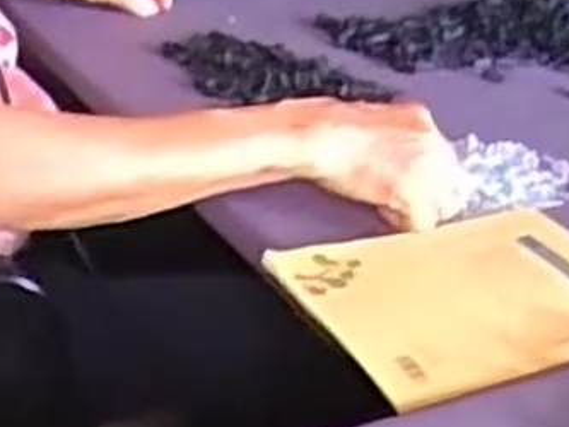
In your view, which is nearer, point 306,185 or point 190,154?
point 190,154

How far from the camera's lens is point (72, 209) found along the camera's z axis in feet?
2.078

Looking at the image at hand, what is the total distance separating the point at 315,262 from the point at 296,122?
3.33 inches

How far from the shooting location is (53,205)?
2.058ft

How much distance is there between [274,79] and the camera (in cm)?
94.4

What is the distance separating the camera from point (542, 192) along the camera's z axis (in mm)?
856

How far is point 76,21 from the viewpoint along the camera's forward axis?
3.427 ft

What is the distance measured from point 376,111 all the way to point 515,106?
0.944ft

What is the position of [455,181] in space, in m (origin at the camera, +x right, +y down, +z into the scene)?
(0.111, -0.021, 0.781)

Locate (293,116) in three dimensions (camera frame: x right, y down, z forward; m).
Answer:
(0.005, -0.058, 0.710)

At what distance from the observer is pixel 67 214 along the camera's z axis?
2.089ft

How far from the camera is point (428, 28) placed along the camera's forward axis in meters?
1.108

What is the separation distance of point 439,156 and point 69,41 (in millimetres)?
396

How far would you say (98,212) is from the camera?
64.7 cm

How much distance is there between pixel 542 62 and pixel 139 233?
455mm

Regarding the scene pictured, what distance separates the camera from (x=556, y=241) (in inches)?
30.63

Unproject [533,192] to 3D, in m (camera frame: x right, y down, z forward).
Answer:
(0.175, -0.015, 0.852)

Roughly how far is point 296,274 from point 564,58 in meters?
0.512

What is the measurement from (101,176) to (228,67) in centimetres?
32.9
